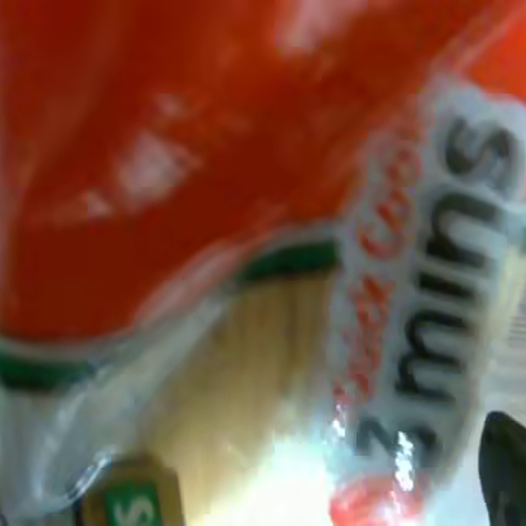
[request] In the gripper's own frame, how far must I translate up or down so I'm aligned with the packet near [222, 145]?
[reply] up by 5.5 cm
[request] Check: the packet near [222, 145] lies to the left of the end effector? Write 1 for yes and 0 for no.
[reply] 1
